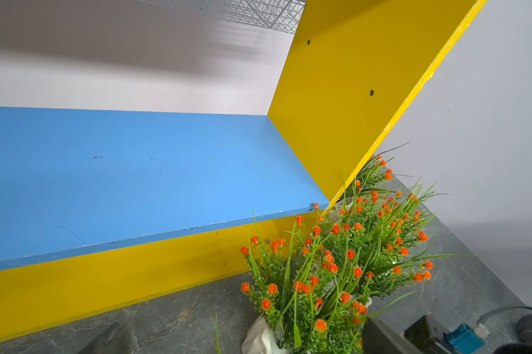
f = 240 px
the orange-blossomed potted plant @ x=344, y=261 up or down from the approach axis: down
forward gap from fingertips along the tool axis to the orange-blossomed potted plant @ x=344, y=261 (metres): 0.14
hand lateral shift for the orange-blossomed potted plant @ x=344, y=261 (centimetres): 11 to the right
